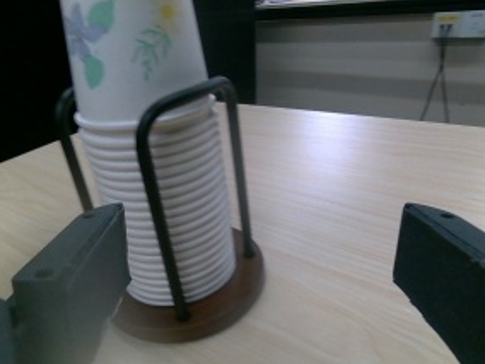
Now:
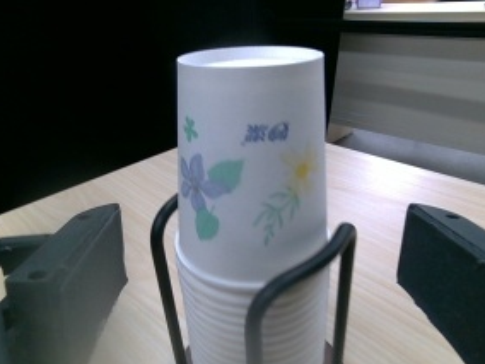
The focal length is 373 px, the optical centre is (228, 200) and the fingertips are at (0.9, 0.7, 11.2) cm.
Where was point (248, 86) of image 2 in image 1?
out of view
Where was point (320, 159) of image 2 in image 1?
[183, 8]
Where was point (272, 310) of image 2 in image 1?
[156, 136]
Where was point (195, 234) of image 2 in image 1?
[87, 87]
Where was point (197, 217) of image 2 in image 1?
[85, 68]
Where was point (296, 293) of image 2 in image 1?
[181, 131]
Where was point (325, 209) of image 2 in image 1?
[199, 59]
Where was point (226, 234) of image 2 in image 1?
[110, 75]
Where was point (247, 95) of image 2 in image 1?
out of view
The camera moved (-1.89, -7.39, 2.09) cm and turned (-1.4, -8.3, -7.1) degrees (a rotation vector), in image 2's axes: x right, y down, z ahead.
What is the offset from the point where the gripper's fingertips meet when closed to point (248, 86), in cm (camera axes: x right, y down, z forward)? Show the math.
In image 1: out of view, so can't triangulate
Depth by eye ≈ 11.6 cm
Right of the camera = (x - centre x) · depth / focal length = (248 - 228) · 11.6 / 373 = 0.6 cm
Down from the camera = (y - centre y) · depth / focal length = (86 - 200) · 11.6 / 373 = -3.5 cm
Offset = (right, down, depth) - fingertips = (0.6, -3.5, 11.6) - (0.9, 0.7, 11.2) = (-0.3, -4.2, 0.4) cm
If I closed now, would that point be between the fingertips? no
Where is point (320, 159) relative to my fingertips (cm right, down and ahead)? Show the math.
In image 1: (183, 8)
Lens distortion: small
With the camera's turn undone = (183, 8) rotated by (1.4, 8.3, 7.1) degrees = (262, -4)
Shift in y = -4 - 159 = -163 px
Pixels from centre = -4 - 200 = -204 px
Depth = (focal length · move down - pixels from centre · move ahead) / shift = (373 · (-7.39) - (-204) · 2.09) / (-163) = (-2756.47 - (-426.36)) / (-163) = -2330.11 / (-163) = 14.3 cm
Right of the camera = (x - centre x) · depth / focal length = (320 - 228) · 14.3 / 373 = 3.5 cm
Down from the camera = (y - centre y) · depth / focal length = (159 - 200) · 14.3 / 373 = -1.6 cm
Offset = (right, down, depth) - fingertips = (3.5, -1.6, 14.3) - (0.9, 0.7, 11.2) = (2.6, -2.3, 3.1) cm
If I closed now, would that point be between the fingertips? no
